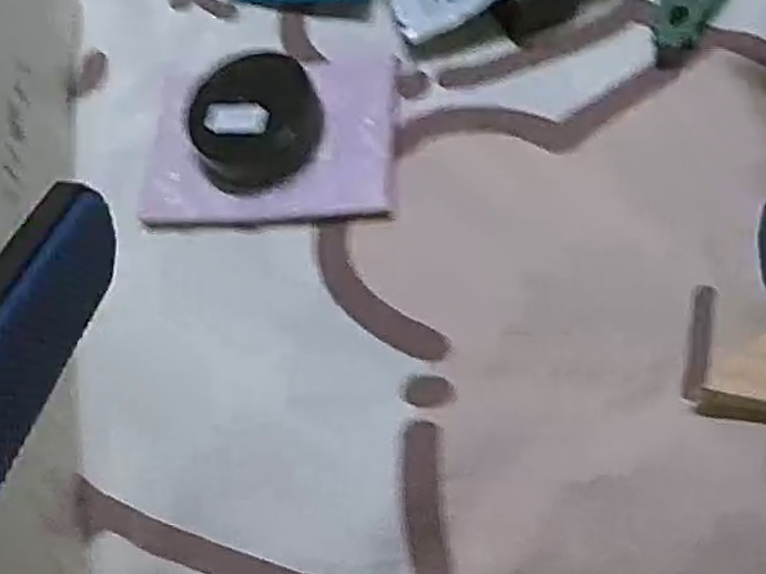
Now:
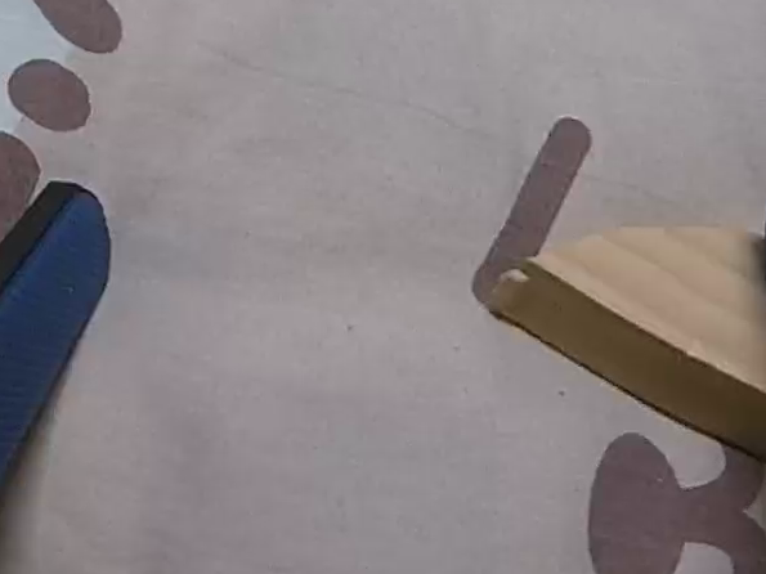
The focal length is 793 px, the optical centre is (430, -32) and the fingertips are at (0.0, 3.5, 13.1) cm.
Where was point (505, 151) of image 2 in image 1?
[675, 319]
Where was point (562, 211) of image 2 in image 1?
[713, 343]
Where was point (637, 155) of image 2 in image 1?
[747, 292]
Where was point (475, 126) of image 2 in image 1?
[655, 315]
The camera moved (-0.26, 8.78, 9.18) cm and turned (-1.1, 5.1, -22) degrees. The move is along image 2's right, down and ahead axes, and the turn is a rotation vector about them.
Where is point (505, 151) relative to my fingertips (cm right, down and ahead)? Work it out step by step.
Same point in image 1: (675, 319)
Lens distortion: too large to triangulate
Depth by eye ≈ 12.1 cm
Right of the camera = (x − centre x) × depth / focal length = (505 − 430) × 12.1 / 793 = 1.1 cm
Down from the camera = (y − centre y) × depth / focal length = (151 − (-32)) × 12.1 / 793 = 2.8 cm
From the fingertips = (right, down, depth) − fingertips = (1.1, 2.8, 12.1) − (0.0, 3.5, 13.1) = (1.1, -0.7, -1.0) cm
Between the fingers? yes
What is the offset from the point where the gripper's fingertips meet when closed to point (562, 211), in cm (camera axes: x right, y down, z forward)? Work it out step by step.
Same point in image 1: (713, 343)
Lens distortion: too large to triangulate
Depth by eye ≈ 11.5 cm
Right of the camera ≈ 2.0 cm
Down from the camera ≈ 3.7 cm
From the fingertips = (right, down, depth) − fingertips = (2.0, 3.7, 11.5) − (0.0, 3.5, 13.1) = (2.0, 0.2, -1.6) cm
Between the fingers? maybe
